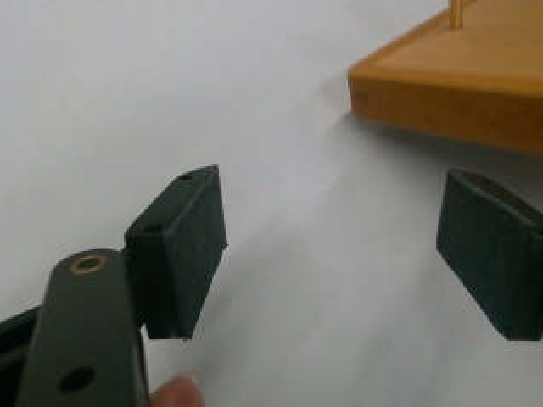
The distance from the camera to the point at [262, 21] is 7.6 inches.
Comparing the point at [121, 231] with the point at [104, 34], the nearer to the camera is the point at [121, 231].
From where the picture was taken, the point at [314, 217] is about 5.6 inches away.
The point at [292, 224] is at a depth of 5.5 inches.
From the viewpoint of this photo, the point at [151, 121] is 6.3 inches away.
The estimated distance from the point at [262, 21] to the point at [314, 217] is 4.6 inches.
